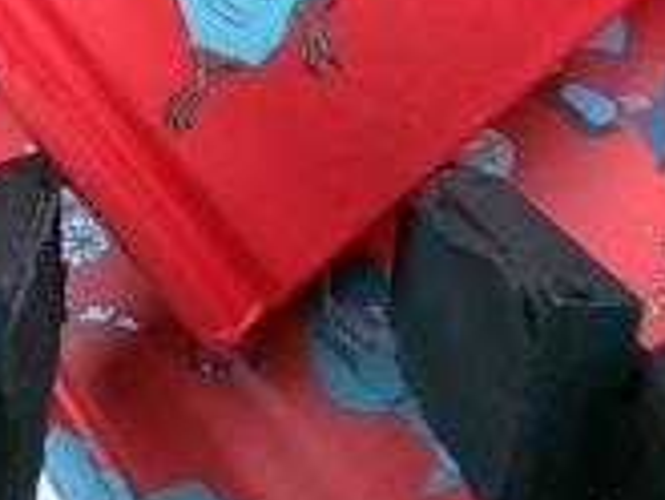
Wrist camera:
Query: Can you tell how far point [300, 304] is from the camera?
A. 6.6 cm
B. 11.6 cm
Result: B. 11.6 cm
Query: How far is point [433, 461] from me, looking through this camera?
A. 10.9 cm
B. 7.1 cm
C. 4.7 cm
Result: A. 10.9 cm
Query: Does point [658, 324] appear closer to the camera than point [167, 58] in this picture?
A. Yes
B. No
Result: B. No
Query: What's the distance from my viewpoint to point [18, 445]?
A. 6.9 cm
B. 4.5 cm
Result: A. 6.9 cm
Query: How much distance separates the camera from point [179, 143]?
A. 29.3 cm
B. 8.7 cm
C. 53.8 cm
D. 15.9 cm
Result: B. 8.7 cm
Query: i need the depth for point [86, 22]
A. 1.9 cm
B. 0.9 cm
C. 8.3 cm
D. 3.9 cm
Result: C. 8.3 cm
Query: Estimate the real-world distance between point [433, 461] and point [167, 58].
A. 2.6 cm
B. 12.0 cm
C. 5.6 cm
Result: C. 5.6 cm
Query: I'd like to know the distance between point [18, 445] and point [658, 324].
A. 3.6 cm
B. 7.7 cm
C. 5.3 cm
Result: B. 7.7 cm
